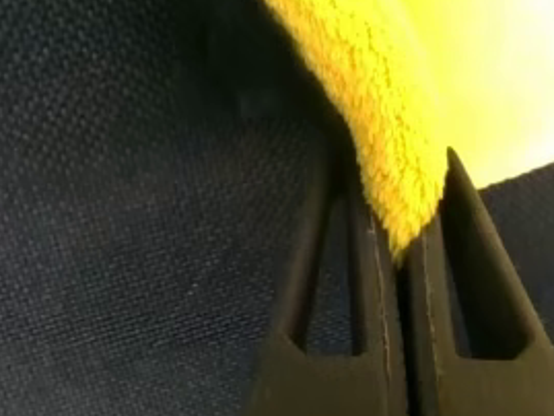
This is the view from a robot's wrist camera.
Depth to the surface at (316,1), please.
10.3 centimeters

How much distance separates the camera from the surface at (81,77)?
11.7 centimeters

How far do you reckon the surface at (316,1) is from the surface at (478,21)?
4.3 centimeters

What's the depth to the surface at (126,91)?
12.1 centimeters

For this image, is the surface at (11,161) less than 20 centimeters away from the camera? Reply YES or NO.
YES

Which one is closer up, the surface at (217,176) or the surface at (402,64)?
The surface at (402,64)

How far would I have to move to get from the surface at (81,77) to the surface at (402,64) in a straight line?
5.5 centimeters

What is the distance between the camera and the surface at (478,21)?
13.0 centimeters

